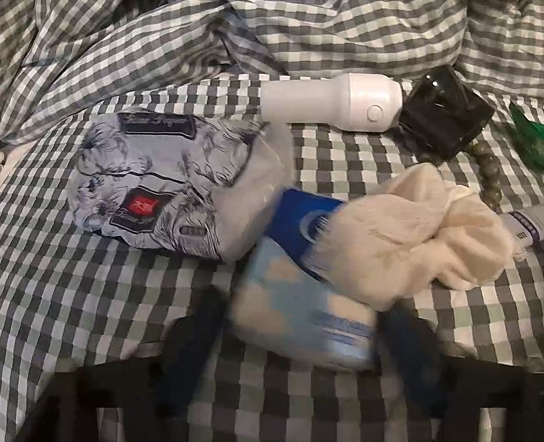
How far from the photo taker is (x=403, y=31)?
216mm

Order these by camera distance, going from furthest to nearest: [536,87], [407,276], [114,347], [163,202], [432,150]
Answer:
[536,87] → [432,150] → [163,202] → [114,347] → [407,276]

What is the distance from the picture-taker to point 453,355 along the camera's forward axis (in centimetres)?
6.9

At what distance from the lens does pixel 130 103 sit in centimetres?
24.9

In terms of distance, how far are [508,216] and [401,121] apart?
0.092m

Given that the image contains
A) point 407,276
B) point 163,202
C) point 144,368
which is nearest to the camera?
point 144,368

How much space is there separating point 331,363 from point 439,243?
0.059 metres

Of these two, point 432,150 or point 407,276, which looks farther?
point 432,150

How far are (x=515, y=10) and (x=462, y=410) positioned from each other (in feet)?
1.188

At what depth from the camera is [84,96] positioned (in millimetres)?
246

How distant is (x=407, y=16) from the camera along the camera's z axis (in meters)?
0.212

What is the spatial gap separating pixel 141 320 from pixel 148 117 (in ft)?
0.339

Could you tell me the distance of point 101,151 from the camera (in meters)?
0.154

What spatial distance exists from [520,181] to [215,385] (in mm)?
227

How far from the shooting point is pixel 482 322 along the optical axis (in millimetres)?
108

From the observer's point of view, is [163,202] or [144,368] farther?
[163,202]

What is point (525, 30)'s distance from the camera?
0.180 m

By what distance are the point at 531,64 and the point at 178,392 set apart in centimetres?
38.1

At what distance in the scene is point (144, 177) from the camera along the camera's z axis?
0.157 m

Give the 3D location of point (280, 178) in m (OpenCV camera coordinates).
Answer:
(0.004, -0.019, 0.136)

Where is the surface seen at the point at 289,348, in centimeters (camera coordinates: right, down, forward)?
(0.5, 4.5, 10.1)

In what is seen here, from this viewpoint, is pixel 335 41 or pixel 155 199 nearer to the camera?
pixel 155 199

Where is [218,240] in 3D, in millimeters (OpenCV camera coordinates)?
(-22, 8, 124)
